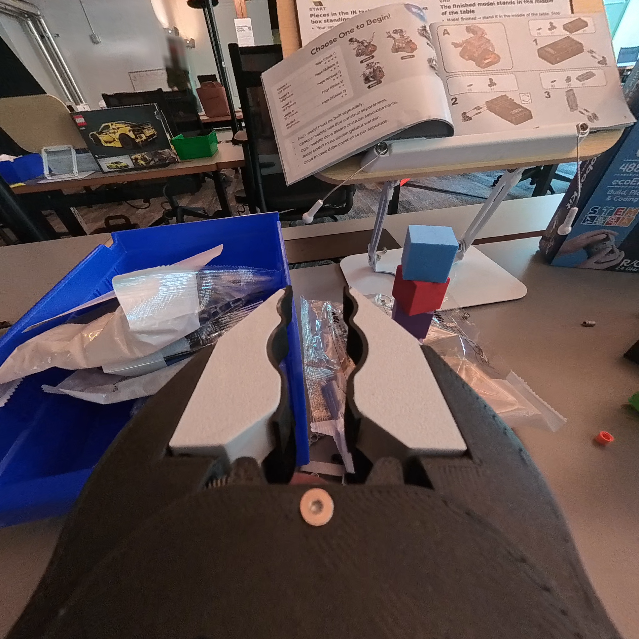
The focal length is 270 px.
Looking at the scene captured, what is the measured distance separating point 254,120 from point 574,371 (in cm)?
129.8

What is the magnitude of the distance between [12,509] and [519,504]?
0.26m

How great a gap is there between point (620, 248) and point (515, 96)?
0.26 metres

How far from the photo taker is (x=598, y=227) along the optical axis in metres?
0.35

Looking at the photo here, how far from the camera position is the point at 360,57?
0.792ft

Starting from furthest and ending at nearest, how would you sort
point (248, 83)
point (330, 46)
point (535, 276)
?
point (248, 83) → point (535, 276) → point (330, 46)

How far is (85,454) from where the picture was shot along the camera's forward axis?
22.7 centimetres

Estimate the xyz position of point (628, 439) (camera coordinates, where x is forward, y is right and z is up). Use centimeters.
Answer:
(21.2, 24.0, -9.3)

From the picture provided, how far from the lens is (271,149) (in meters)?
1.20

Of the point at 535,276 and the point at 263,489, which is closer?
the point at 263,489

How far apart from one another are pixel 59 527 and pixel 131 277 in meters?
0.20

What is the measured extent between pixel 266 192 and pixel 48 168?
1167 mm

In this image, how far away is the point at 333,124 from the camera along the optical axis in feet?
0.81

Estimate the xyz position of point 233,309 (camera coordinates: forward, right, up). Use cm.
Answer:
(23.0, -7.3, 0.9)

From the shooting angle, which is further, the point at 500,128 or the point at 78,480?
the point at 500,128

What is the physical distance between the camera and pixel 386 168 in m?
0.26

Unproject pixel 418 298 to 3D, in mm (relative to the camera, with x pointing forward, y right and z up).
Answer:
(173, 63, 13)

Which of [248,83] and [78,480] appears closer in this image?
[78,480]

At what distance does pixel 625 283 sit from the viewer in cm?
35.7

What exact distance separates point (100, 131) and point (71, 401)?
5.606 feet

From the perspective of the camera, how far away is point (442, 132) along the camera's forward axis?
0.25 meters

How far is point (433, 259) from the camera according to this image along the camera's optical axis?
0.16 meters

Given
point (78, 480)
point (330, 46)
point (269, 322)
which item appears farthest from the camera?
point (330, 46)
